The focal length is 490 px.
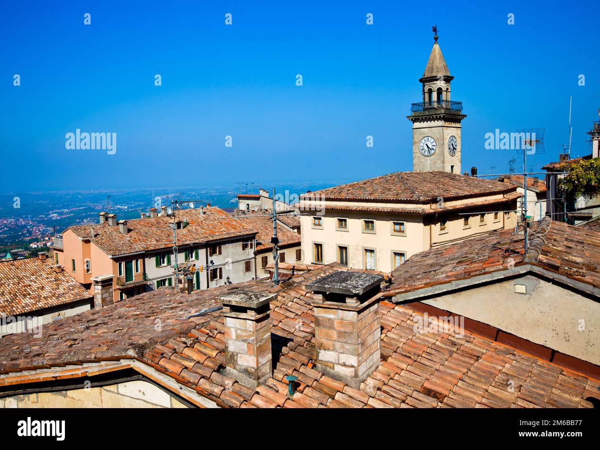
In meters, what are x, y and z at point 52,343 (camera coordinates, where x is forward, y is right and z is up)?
(9.40, -4.77, -2.28)

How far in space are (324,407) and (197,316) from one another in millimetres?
3314

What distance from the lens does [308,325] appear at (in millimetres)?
8172

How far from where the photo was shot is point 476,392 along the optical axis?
679cm

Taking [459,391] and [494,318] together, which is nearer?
[459,391]

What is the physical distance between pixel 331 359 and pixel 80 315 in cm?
788

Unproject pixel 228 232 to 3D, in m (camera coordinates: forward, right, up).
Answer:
(42.09, -6.17, -0.63)

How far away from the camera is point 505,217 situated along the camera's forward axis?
3410 cm

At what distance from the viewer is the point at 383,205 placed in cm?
2847

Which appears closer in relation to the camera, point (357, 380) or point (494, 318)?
point (357, 380)

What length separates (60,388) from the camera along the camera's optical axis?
274 inches

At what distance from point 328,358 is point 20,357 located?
19.4ft

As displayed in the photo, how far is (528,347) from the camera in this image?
333 inches

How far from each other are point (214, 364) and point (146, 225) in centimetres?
3502

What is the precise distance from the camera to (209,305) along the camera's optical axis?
10.3 metres

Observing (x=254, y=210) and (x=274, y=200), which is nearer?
(x=274, y=200)

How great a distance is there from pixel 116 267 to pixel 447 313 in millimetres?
29905

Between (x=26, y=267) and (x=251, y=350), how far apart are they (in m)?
33.2

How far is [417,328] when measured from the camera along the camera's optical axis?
28.7 ft

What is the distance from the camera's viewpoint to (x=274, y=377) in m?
6.42

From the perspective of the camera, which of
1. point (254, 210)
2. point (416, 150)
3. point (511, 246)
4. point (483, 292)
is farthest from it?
point (254, 210)

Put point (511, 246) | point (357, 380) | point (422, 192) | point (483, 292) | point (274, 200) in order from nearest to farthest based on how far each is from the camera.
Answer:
point (357, 380)
point (483, 292)
point (511, 246)
point (274, 200)
point (422, 192)

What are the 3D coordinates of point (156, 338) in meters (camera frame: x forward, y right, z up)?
(7.14, -2.11, -1.66)
